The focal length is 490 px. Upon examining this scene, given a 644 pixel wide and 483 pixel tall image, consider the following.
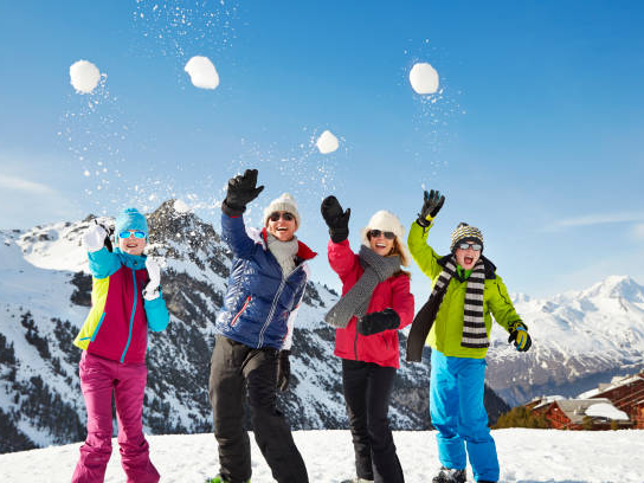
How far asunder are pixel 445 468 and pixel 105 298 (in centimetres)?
315

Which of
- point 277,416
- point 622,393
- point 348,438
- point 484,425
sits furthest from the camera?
point 622,393

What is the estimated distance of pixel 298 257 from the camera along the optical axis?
12.7 feet

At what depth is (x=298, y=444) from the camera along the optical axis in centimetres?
669

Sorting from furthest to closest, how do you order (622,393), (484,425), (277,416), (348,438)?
(622,393) > (348,438) > (484,425) > (277,416)

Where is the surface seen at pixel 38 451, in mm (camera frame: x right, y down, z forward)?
(-3900, 2893, 6734)

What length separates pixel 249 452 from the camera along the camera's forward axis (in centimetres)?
370

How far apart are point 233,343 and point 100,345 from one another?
0.98 metres

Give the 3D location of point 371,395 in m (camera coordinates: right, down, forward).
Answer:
(0.38, 1.18, 3.76)

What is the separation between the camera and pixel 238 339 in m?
3.55

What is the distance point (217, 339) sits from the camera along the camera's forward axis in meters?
3.78

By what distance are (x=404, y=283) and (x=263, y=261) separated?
4.05ft

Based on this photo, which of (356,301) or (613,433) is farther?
(613,433)

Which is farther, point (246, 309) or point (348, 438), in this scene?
point (348, 438)

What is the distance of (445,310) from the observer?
4.51 m

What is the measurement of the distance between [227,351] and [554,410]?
153 feet

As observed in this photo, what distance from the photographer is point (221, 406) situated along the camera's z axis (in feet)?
11.5

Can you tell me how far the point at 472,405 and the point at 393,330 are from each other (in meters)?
1.01

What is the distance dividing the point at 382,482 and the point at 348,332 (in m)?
1.13

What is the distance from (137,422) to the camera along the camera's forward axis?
368 centimetres

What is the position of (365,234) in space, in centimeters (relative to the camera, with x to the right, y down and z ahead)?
(39, -6, 440)

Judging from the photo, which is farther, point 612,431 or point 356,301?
point 612,431

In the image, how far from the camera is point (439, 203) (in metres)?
4.62
